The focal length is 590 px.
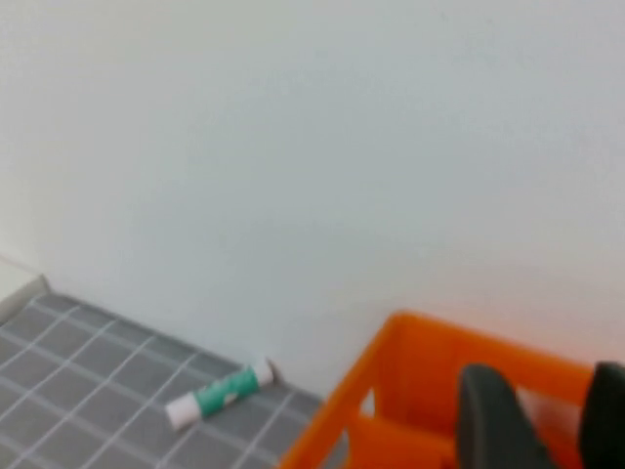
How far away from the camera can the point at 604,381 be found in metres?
0.109

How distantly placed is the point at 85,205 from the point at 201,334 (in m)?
0.148

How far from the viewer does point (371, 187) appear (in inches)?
13.28

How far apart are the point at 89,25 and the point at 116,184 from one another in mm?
124

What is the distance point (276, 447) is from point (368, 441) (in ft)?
0.382

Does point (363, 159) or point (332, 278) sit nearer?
point (363, 159)

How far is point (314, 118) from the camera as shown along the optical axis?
33.1 cm

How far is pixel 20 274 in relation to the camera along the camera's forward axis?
630 mm

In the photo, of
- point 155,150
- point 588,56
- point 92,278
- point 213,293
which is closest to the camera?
point 588,56

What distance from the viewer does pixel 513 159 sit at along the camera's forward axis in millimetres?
283

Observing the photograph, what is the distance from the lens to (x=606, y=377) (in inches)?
4.29

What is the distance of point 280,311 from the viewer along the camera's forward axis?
45.8 cm

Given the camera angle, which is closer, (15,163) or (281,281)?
(281,281)

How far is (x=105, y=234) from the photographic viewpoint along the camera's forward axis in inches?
20.01

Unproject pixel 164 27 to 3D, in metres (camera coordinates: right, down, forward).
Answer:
(-0.085, -0.127, 0.347)

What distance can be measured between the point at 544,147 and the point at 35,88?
355 mm

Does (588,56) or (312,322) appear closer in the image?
(588,56)

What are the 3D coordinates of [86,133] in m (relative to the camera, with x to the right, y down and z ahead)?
(-0.166, -0.084, 0.439)

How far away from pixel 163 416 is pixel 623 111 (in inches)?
15.27

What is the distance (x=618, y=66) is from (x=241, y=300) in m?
0.316

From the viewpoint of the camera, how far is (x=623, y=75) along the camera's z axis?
0.240 meters

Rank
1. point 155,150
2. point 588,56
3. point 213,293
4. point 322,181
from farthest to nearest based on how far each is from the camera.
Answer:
point 213,293 > point 155,150 > point 322,181 > point 588,56

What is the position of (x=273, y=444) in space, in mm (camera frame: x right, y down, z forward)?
(-28, 146, 442)
